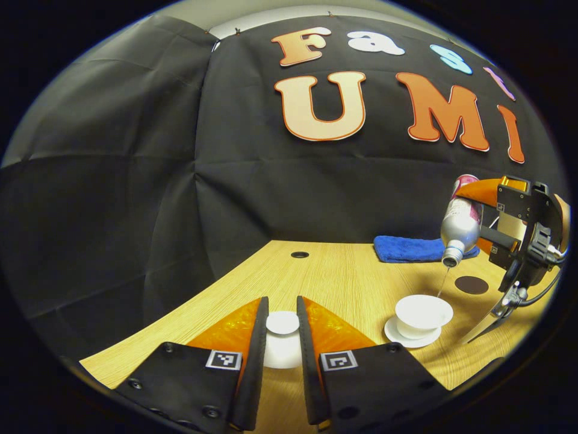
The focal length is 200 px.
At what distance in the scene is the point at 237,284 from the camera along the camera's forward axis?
15.80 inches

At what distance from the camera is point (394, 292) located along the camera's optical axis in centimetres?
34.7

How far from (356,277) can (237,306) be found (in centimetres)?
29.7

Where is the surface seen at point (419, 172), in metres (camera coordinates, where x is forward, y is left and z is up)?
(0.518, -0.436, 0.170)

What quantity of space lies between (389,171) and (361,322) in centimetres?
51.7

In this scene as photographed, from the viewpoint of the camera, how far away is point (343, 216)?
2.155ft

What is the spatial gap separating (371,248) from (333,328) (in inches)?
24.46

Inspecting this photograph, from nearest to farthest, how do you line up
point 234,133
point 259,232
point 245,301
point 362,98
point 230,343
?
point 230,343 → point 245,301 → point 362,98 → point 234,133 → point 259,232

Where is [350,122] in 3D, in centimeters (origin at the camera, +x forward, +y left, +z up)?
(54.6, -20.8, 35.7)

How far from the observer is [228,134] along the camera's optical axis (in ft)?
2.022

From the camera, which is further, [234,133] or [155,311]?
[234,133]

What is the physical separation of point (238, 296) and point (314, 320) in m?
0.292

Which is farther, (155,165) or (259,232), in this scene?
(259,232)

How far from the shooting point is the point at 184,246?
0.589 m

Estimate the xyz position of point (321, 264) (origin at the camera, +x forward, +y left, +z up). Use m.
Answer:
(0.535, -0.094, -0.156)

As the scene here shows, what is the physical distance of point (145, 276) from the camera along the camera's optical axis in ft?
1.369

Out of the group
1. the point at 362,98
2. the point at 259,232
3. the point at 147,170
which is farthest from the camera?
the point at 259,232

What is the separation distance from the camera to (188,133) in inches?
21.96

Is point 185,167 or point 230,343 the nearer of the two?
point 230,343

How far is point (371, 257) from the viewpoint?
563mm

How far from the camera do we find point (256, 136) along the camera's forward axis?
618mm

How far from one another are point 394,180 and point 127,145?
806 millimetres

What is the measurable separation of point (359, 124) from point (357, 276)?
0.527m
